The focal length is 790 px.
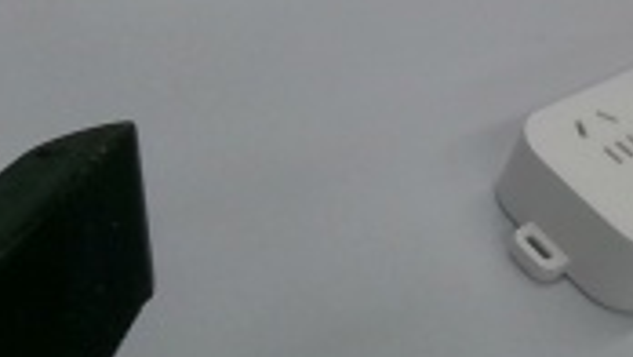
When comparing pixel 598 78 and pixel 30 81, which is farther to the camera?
pixel 598 78

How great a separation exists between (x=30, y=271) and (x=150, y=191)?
0.191 metres

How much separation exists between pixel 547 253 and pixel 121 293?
18.7 centimetres

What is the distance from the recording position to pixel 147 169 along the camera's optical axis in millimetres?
271

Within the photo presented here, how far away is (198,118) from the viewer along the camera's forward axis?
0.949ft

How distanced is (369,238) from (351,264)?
0.040ft

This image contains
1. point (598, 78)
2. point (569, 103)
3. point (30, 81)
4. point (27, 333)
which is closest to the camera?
point (27, 333)

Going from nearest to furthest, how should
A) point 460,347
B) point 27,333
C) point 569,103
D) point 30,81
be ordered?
1. point 27,333
2. point 460,347
3. point 569,103
4. point 30,81

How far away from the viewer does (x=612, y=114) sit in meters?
0.266

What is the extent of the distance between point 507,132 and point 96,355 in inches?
9.29

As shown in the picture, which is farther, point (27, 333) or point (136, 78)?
point (136, 78)

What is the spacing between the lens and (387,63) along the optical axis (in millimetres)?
322

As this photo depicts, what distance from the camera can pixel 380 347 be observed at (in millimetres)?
233

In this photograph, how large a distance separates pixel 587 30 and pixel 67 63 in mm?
227

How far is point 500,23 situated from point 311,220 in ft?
0.489

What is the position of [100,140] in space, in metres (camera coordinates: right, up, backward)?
(-0.024, 0.004, -0.091)

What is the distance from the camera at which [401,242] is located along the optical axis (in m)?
0.260

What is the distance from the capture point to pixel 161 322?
23.2 centimetres

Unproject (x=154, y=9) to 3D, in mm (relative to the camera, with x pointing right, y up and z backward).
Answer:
(-66, 70, -330)

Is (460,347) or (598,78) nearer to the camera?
(460,347)

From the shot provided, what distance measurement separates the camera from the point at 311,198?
0.881 feet

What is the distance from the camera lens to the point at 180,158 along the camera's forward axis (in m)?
0.276

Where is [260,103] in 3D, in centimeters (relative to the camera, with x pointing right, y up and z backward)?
(-2.0, 2.8, -29.8)
